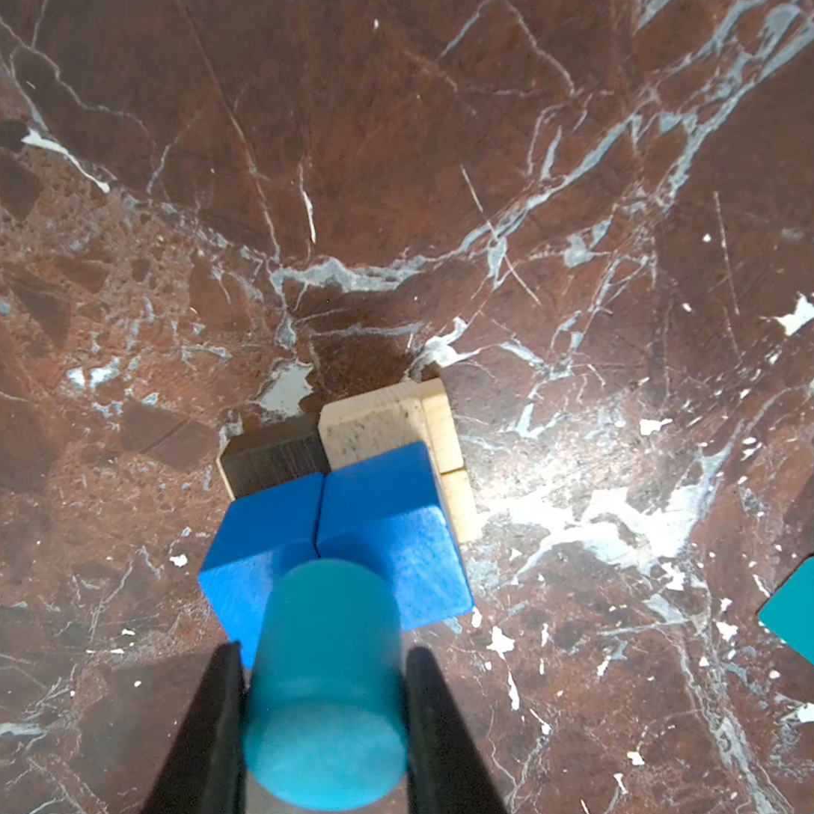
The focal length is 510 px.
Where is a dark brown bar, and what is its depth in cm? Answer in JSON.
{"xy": [276, 458], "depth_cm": 14.3}
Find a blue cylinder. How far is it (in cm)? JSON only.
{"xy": [327, 684], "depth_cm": 8.2}
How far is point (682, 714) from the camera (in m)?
0.202
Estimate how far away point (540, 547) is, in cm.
18.1
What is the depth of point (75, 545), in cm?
19.3
